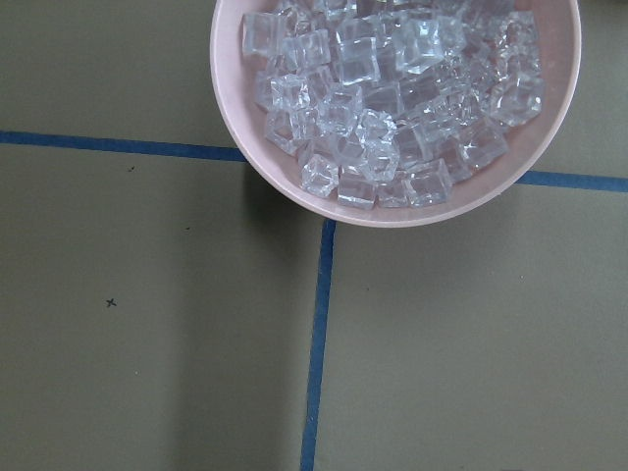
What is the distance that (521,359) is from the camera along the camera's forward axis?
0.339 m

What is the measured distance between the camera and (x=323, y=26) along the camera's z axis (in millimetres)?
292

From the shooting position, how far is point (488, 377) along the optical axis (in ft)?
1.118

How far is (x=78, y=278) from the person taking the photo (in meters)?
0.365

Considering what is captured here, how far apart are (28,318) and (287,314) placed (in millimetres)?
212

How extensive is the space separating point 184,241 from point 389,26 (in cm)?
21.5

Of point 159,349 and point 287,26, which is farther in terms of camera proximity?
point 159,349

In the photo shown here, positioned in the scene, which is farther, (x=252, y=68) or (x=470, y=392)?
(x=470, y=392)

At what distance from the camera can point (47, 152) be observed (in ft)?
1.203

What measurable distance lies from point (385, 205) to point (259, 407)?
7.36 inches

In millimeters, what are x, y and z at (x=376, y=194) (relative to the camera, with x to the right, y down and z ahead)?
(39, -25, 293)

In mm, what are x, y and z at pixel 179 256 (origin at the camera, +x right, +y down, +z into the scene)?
(-108, 18, 358)

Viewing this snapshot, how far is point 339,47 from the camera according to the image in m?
0.286

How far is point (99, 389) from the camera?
1.190 ft

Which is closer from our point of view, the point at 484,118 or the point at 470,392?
the point at 484,118

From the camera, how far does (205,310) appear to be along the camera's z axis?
357 millimetres

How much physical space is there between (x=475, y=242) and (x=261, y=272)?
6.48 inches

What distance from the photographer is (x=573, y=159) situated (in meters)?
0.337

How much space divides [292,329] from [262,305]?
0.098ft

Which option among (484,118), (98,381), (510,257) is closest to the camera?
(484,118)

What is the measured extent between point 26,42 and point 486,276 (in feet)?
1.346

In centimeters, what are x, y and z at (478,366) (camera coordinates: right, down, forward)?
(12.3, 10.0, 34.1)

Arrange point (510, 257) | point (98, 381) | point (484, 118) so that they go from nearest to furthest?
point (484, 118) → point (510, 257) → point (98, 381)
